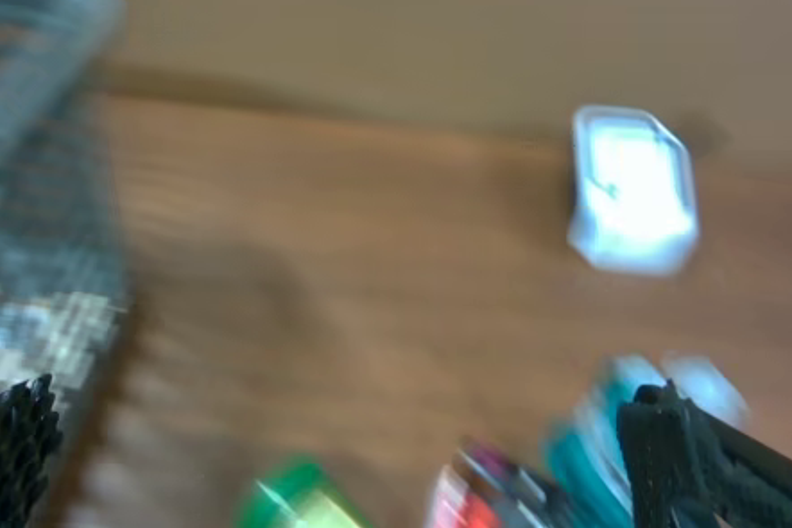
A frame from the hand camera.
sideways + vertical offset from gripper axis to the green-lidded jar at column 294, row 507 left 25 millimetres and down 233 millimetres
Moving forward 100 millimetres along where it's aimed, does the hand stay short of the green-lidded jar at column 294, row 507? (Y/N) Y
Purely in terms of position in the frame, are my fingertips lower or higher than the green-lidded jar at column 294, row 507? higher
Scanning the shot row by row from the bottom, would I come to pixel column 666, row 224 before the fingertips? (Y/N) N
